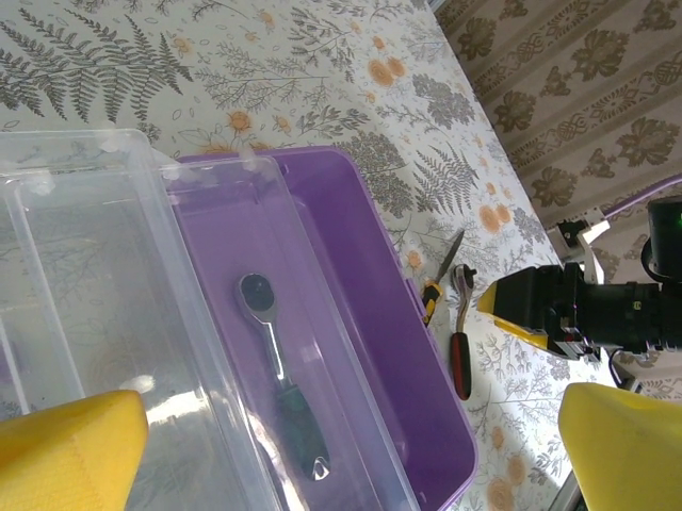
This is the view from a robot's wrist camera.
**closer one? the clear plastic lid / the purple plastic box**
The clear plastic lid.

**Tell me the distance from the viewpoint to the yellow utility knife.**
About 42.8 cm.

